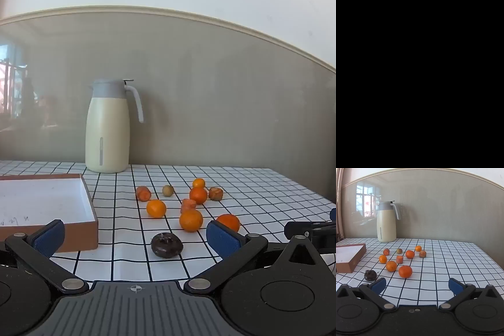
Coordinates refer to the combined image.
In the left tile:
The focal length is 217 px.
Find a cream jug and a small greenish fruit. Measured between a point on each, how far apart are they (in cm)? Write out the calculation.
Cream jug: at (108, 128), depth ≈ 58.3 cm
Small greenish fruit: at (168, 191), depth ≈ 47.7 cm
Offset across the image ≈ 21.9 cm
Depth offset = 58.3 − 47.7 = 10.6 cm
Distance = √(offset across the image² + depth offset²) = √(21.9² + 10.6²) = 24.3 cm
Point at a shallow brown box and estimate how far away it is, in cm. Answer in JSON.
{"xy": [1, 201], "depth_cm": 38.4}
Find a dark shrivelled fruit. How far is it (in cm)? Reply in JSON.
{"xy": [167, 244], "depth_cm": 27.5}
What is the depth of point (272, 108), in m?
0.732
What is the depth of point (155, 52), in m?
0.660
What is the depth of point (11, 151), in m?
0.716
